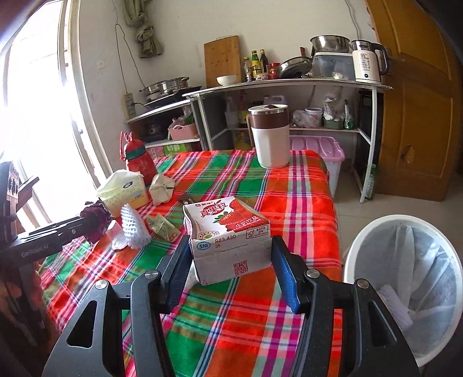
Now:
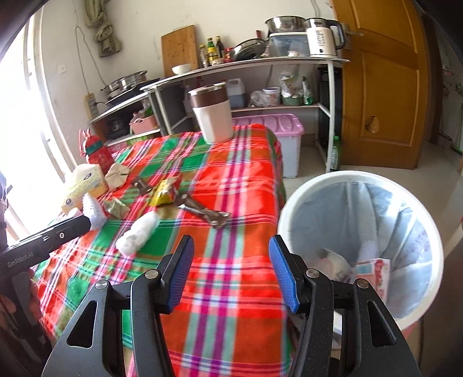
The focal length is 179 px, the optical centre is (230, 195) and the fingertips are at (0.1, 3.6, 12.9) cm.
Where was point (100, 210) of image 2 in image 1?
[143, 228]
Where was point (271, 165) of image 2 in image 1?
[332, 202]
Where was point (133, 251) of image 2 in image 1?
[190, 285]
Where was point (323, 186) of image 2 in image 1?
[379, 229]
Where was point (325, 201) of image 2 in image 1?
[376, 243]
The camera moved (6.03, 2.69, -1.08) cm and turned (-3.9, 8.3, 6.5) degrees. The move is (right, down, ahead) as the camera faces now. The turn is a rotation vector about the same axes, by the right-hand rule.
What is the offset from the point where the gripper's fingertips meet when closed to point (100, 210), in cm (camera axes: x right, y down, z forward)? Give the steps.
Same point in image 1: (143, 228)
Lens distortion: significant, but it mostly cancels in the depth
With the camera's turn undone = (143, 228) rotated by (3.9, -8.3, -6.5) degrees = (114, 230)
Shift in y = 230 − 210 = 20 px
Pixels from centre = 230 − 195 = 35 px
Depth = (focal length × move down − pixels from centre × move ahead) ÷ shift = (179 × 2.69 − 35 × (-1.08)) ÷ 20 = (481.51 − (-37.8)) ÷ 20 = 519.31 ÷ 20 = 26.0 cm
Right of the camera ≈ -23.5 cm
Down from the camera ≈ 2.8 cm
Offset = (right, down, depth) − fingertips = (-23.5, 2.8, 26.0) − (0.1, 3.6, 12.9) = (-23.6, -0.8, 13.1) cm
Is that point where the fingertips would close? no
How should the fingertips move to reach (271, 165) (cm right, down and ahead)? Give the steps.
Same point in image 1: (332, 202)
Lens distortion: too large to triangulate
Estimated depth ≈ 30.6 cm
Right of the camera ≈ 7.3 cm
Down from the camera ≈ -5.3 cm
Offset = (right, down, depth) − fingertips = (7.3, -5.3, 30.6) − (0.1, 3.6, 12.9) = (7.2, -8.9, 17.7) cm
Is that point where the fingertips would close? no
